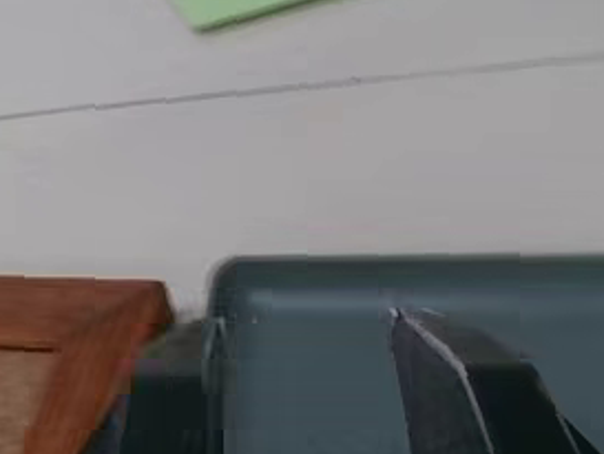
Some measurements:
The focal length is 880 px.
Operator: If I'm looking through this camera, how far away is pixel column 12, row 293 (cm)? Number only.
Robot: 19.9
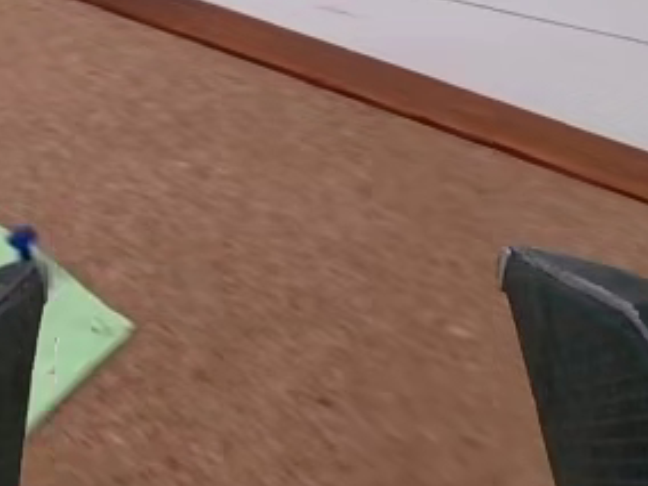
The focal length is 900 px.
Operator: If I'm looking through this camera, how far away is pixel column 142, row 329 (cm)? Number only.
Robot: 19.0
